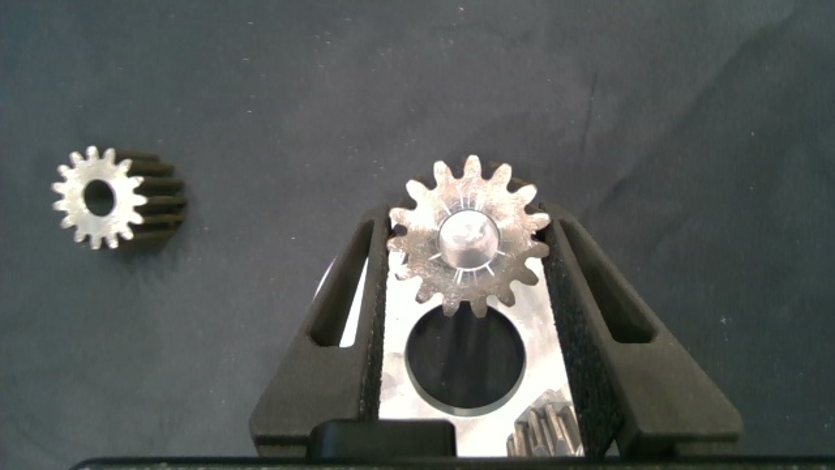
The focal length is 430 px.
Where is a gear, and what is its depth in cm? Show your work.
Position in the image: (467, 246)
Opposite edges: (463, 300), (475, 156)
Size in pixels = sqrt((475 - 463)^2 + (300 - 156)^2) = 144 px
Real size ≈ 3.8 cm
Distance = focal length * real size / size in pixels = 430 * 3.8 / 144 = 11.3 cm
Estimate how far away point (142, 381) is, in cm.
20.5
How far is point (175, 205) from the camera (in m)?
0.191
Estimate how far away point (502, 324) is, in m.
0.180
